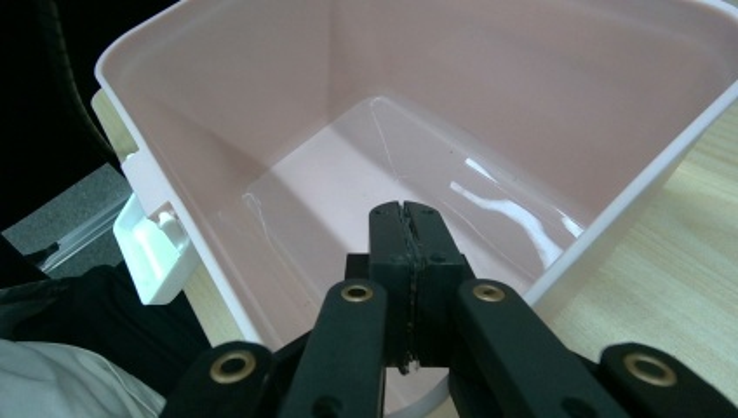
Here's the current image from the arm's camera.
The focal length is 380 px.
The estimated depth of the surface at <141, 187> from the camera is 125 mm.
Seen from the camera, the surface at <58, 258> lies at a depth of 1149 mm.
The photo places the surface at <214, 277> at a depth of 77 mm.
